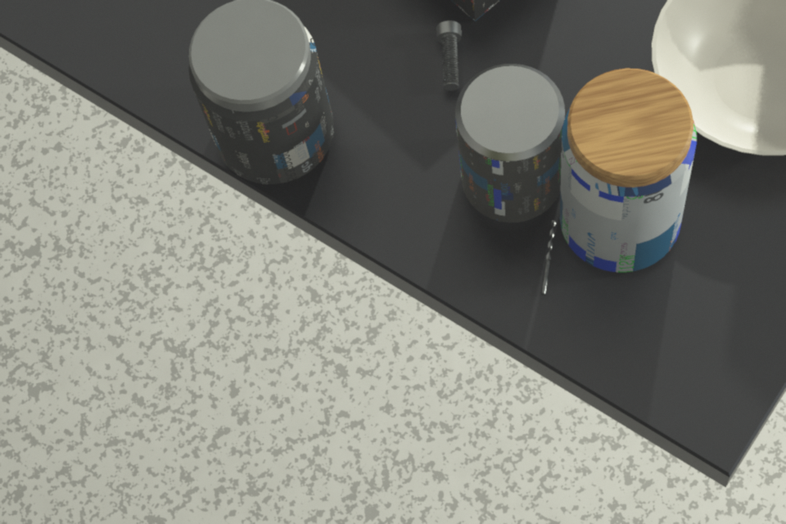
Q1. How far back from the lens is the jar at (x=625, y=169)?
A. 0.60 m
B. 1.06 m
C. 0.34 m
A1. B. 1.06 m

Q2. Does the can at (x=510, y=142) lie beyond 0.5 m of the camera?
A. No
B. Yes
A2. B. Yes

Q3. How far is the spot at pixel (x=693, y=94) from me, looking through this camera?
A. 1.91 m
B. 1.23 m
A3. B. 1.23 m

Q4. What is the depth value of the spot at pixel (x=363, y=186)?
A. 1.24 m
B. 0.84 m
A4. A. 1.24 m

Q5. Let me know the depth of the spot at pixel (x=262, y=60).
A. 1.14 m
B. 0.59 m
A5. A. 1.14 m

